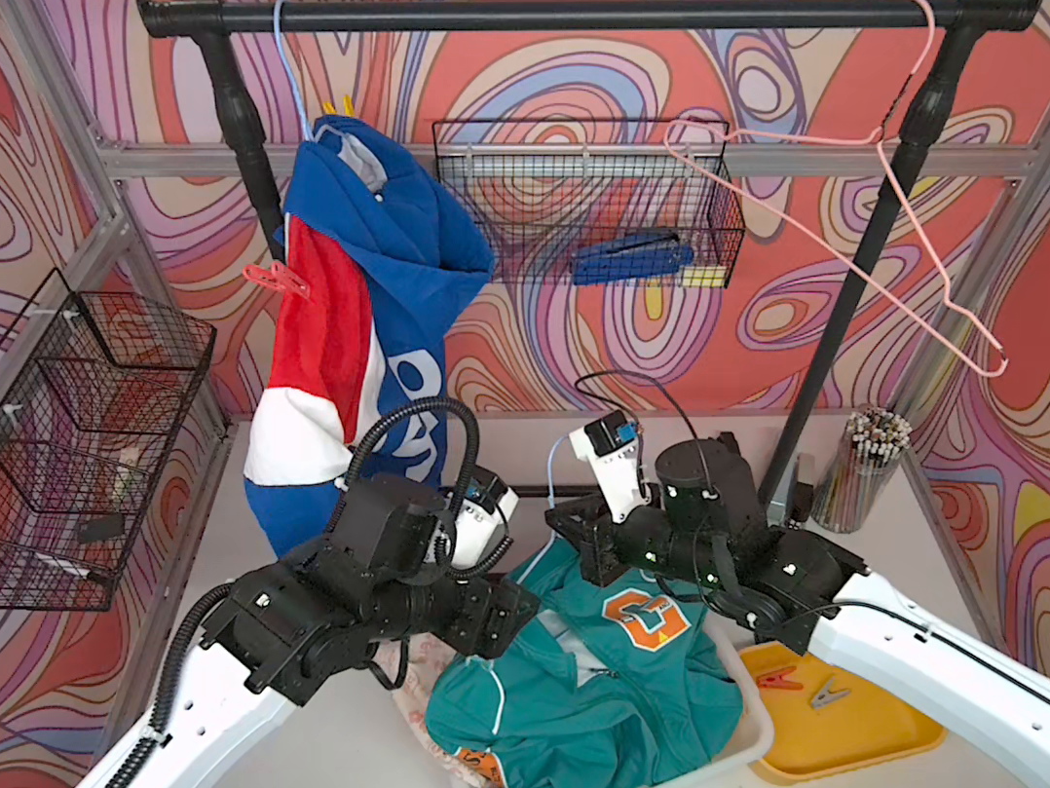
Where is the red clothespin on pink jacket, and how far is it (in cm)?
(776, 680), 91.6 cm
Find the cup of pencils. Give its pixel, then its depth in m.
(874, 441), 0.947 m
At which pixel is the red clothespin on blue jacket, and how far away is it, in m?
(278, 279), 0.543 m
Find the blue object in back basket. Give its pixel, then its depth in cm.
(644, 253), 92.1 cm
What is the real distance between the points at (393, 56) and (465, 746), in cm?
77.9
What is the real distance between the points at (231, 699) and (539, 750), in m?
0.38
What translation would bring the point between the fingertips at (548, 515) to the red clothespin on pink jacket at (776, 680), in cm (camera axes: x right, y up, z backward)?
29.8, -21.9, -19.6
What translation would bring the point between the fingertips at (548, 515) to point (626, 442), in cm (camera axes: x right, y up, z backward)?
6.5, 6.8, 10.0
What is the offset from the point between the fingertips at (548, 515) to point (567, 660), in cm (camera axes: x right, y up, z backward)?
1.8, -14.3, 1.2
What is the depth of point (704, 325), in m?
1.14
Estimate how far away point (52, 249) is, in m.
0.84
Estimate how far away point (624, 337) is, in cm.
115.4
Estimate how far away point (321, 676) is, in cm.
46.6
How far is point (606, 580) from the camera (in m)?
0.64
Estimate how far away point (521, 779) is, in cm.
72.1
